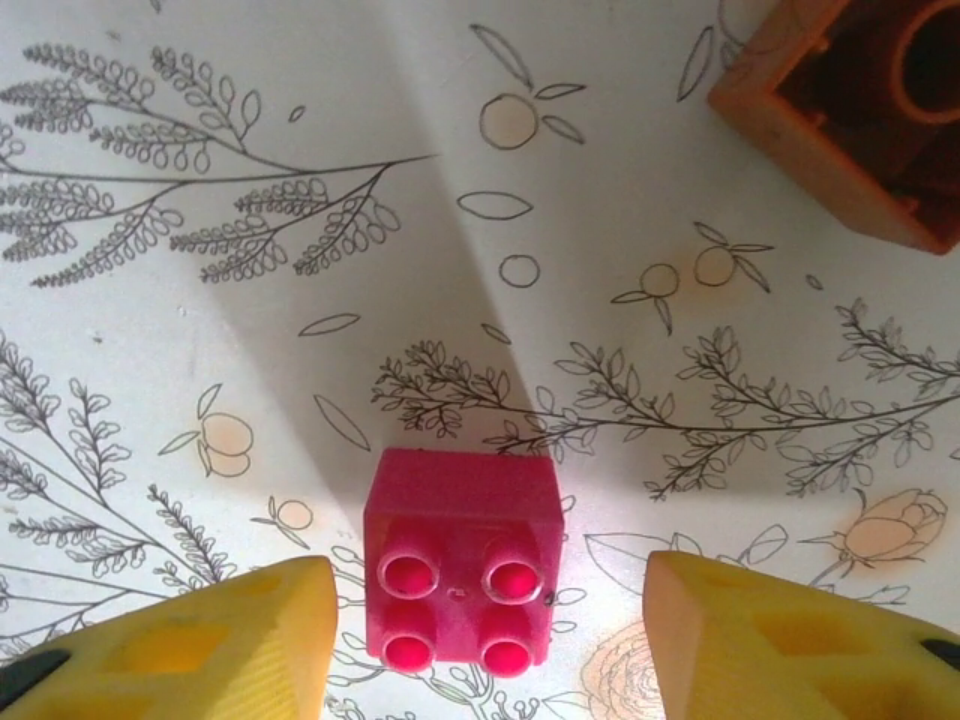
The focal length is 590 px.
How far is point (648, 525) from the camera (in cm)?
11.3
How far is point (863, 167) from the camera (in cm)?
8.6
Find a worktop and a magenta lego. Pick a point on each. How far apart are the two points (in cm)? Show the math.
Worktop: at (600, 180), depth ≈ 9.0 cm
Magenta lego: at (464, 558), depth ≈ 9.1 cm
Gap in the image plane ≈ 6.2 cm
Depth gap = 9.1 − 9.0 = 0.1 cm
Straight-line distance = √(gap in the image plane² + depth gap²) = √(6.2² + 0.1²) = 6.2 cm
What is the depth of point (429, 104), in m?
0.086
